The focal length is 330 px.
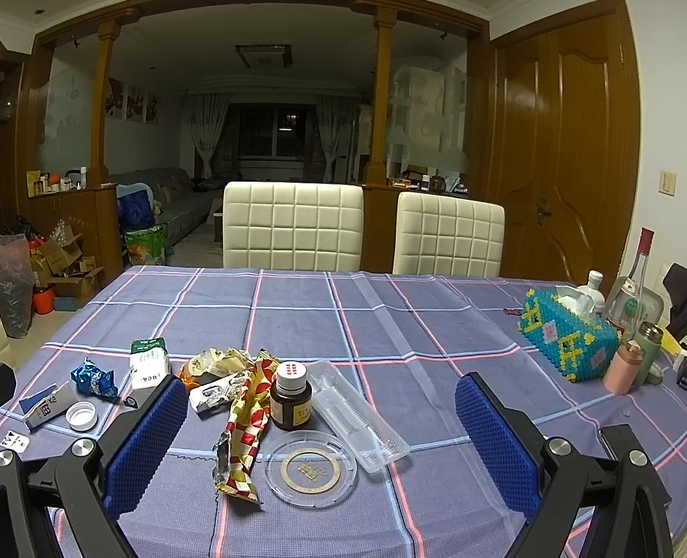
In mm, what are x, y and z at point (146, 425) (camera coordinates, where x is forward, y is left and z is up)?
(79, 59, -45)

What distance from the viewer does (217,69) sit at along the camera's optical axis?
4.05 m

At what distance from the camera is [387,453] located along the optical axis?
0.30m

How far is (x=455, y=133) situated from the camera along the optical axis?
235.6 centimetres

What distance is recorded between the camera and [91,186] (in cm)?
182.0

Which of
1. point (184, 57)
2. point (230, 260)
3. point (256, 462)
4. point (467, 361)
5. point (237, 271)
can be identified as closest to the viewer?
point (256, 462)

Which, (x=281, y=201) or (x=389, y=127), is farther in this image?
(x=389, y=127)

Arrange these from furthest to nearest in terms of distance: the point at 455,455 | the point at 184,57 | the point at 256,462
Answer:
1. the point at 184,57
2. the point at 455,455
3. the point at 256,462

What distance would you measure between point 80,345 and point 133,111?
4.51 meters

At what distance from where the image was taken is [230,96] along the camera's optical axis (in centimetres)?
503.9

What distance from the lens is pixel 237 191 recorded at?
33.39 inches

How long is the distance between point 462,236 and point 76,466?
3.448 feet

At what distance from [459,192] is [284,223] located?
1.78 metres

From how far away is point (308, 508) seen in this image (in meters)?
0.23

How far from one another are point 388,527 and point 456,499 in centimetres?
7.5

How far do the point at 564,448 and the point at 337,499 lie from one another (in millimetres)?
243

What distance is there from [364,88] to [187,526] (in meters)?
6.08

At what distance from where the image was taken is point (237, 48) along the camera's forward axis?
10.261 feet

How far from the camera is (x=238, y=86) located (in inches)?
193.64

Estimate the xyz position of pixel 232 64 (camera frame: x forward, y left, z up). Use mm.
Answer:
(3870, 1562, 3194)

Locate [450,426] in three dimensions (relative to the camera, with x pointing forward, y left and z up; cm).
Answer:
(34.4, -12.8, -17.2)

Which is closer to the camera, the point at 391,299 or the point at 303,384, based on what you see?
the point at 303,384

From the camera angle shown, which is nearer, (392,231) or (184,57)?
(392,231)
